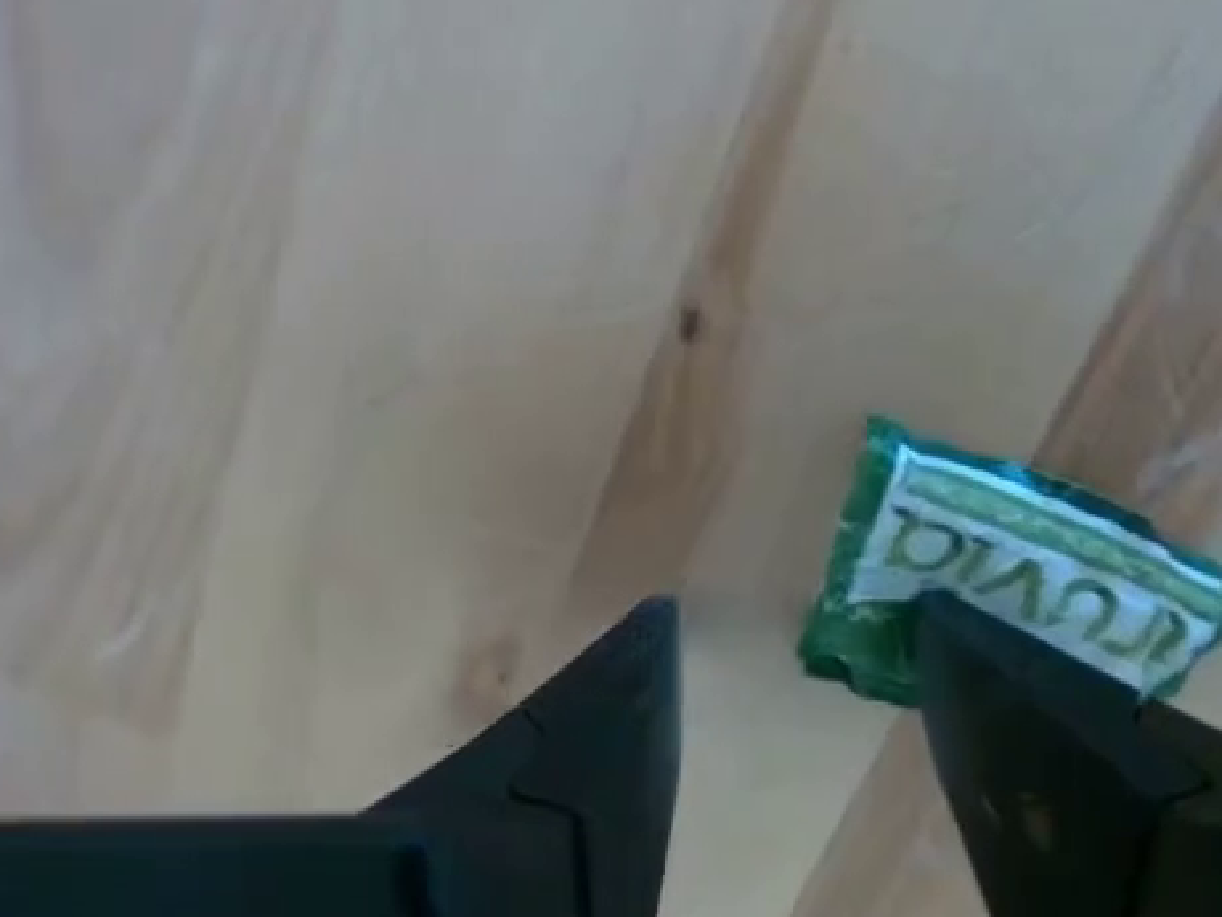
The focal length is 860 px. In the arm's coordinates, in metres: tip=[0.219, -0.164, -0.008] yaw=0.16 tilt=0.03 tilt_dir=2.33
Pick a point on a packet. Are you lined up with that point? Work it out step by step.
Packet: at (1016, 592)
Spot straight below the gripper: (794, 619)
Error right in the image ~ 0.025 m
Error up in the image ~ 0.006 m
Image right, in the arm's axes = (cos(yaw), sin(yaw)) = (cos(0.16), sin(0.16)) = (0.987, 0.159)
Image up, in the arm's axes = (-sin(yaw), cos(yaw)) = (-0.159, 0.987)
Move = error right * image right + error up * image up = 0.025 * (0.987, 0.159) + 0.006 * (-0.159, 0.987) = (0.024, 0.010) m
Target = tip + move = (0.219, -0.164) + (0.024, 0.010) = (0.243, -0.154) m
Distance to move = sqrt(0.024**2 + 0.010**2) = 0.026 m
Lined up (within 0.02 m)? 0.026 >= 0.02, so no
